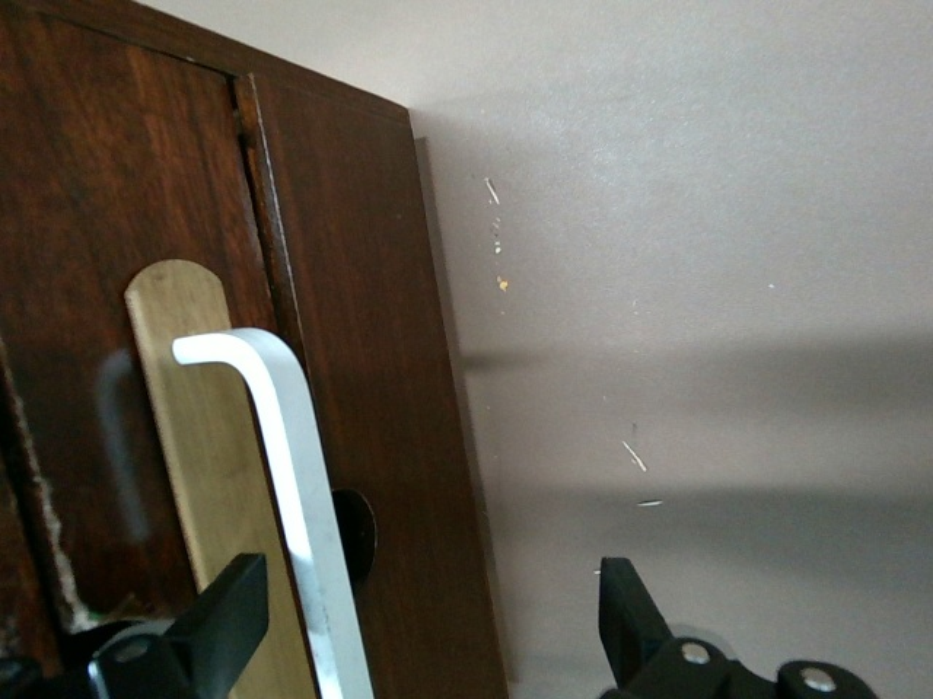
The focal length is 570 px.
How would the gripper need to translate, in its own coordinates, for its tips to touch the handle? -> left by 0.035 meters, up by 0.032 meters, back by 0.018 meters
